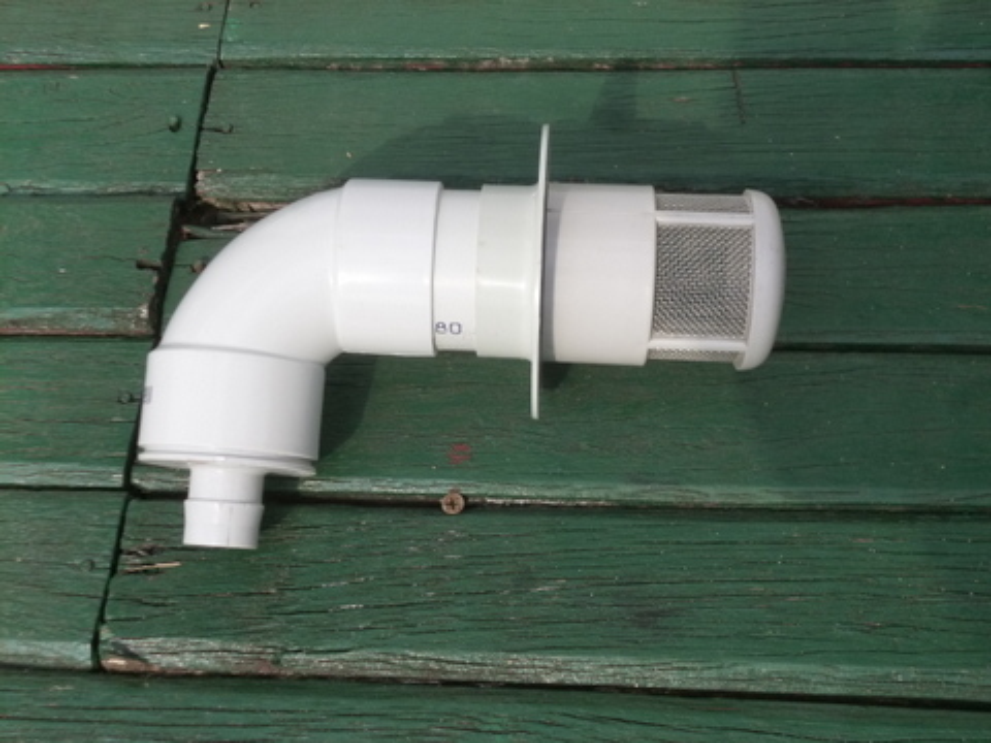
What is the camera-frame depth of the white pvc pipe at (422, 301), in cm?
71.2
